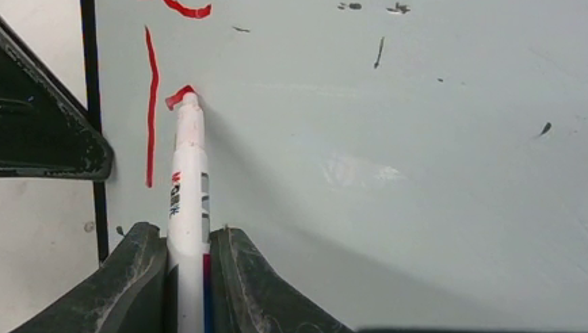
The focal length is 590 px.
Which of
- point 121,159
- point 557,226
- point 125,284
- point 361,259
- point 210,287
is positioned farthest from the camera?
point 121,159

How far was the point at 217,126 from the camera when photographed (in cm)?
18.4

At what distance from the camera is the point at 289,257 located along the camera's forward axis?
19.0cm

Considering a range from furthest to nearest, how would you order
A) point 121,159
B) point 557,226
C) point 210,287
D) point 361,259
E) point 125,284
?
point 121,159 > point 361,259 > point 557,226 > point 210,287 > point 125,284

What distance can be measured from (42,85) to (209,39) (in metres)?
0.06

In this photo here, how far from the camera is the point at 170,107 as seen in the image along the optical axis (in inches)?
7.49

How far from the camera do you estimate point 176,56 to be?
18.1 centimetres

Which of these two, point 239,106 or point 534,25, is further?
point 239,106

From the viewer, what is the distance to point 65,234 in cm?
32.8

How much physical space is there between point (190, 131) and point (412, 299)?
0.259 ft

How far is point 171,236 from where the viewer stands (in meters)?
0.13

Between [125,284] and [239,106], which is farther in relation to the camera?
[239,106]

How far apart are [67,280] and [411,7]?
253 millimetres

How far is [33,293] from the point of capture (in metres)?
0.32

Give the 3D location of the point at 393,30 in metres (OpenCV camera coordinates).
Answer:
(0.023, -0.033, 0.148)

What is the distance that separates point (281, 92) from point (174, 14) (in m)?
0.04

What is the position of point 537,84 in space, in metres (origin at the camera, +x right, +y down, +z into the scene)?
(0.052, -0.018, 0.138)

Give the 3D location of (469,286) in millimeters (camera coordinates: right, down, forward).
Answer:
(45, 32, 164)

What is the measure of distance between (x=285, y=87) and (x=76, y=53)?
0.886ft

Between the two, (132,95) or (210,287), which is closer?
(210,287)

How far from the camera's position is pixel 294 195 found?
0.592ft

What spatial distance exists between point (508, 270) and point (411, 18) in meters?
0.07

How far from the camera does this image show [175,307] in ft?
0.36
